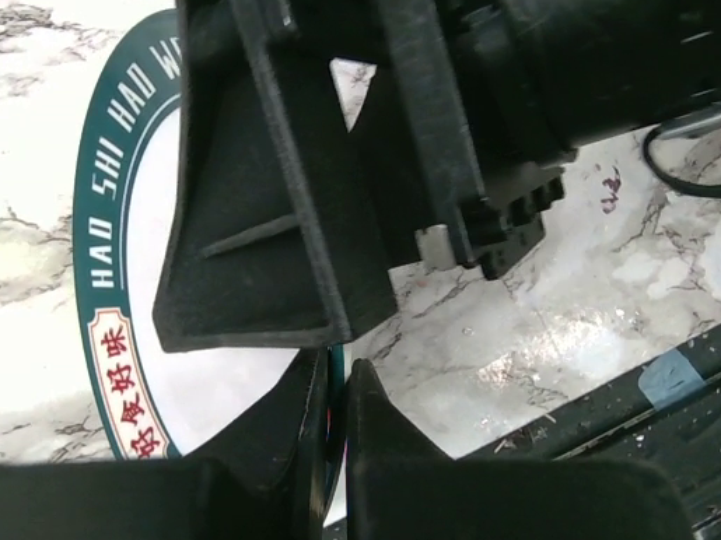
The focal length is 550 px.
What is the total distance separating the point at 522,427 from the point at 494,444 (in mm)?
17

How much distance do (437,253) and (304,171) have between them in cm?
3.0

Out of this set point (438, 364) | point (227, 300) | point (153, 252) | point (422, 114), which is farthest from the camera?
point (438, 364)

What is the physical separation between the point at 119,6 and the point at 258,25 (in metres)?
0.241

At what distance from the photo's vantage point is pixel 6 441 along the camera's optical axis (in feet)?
0.879

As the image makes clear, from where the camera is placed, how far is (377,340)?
0.280 meters

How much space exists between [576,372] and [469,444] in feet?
0.222

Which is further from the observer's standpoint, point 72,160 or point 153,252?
point 72,160

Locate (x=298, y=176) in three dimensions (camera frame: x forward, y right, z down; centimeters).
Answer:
(9.5, -1.0, -1.6)

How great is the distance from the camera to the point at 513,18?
3.82 inches

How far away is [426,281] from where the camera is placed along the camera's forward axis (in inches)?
11.14

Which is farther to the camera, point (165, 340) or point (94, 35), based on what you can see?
point (94, 35)

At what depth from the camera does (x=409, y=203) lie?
0.391 feet

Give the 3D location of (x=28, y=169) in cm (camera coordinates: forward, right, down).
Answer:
(27.9, -16.6, -5.0)

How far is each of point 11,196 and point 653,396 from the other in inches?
13.68

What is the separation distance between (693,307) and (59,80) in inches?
13.80

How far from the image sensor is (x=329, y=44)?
100 millimetres

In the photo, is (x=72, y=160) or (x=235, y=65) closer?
(x=235, y=65)

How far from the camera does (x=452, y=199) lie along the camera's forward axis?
4.00 inches

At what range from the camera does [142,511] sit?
3.7 centimetres

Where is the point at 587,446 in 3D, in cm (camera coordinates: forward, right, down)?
(28.3, 12.1, 9.4)

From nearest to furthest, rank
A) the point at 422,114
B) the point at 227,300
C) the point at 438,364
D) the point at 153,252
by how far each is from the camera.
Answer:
the point at 422,114, the point at 227,300, the point at 153,252, the point at 438,364

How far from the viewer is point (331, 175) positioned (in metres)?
0.102
